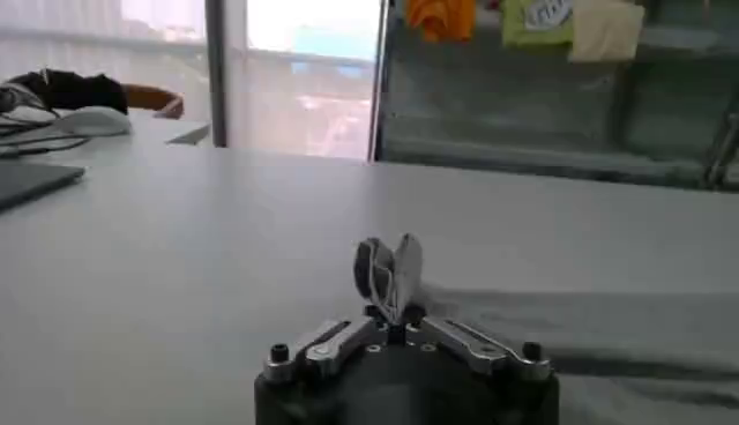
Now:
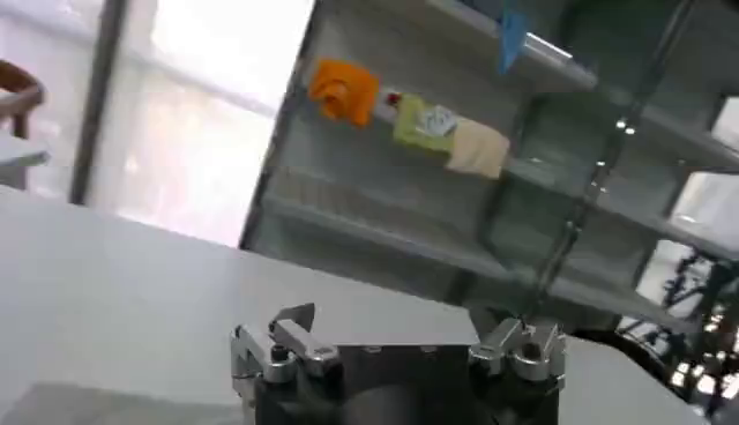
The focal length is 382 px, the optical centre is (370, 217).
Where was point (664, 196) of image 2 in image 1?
out of view
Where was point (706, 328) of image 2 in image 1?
out of view
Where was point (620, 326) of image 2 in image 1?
out of view
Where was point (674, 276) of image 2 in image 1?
out of view
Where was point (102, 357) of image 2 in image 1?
[324, 228]
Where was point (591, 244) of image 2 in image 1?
out of view
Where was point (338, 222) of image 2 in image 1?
[461, 148]
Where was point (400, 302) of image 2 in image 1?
[561, 184]
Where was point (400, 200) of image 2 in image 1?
[515, 120]
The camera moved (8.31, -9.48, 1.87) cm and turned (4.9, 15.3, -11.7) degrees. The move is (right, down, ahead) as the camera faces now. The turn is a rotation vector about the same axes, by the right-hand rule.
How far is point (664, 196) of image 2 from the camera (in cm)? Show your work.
Same point in image 1: out of view, so can't triangulate
Depth by eye ≈ 189.1 cm
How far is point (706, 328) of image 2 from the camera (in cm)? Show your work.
Same point in image 1: out of view, so can't triangulate
Depth by eye ≈ 183.3 cm
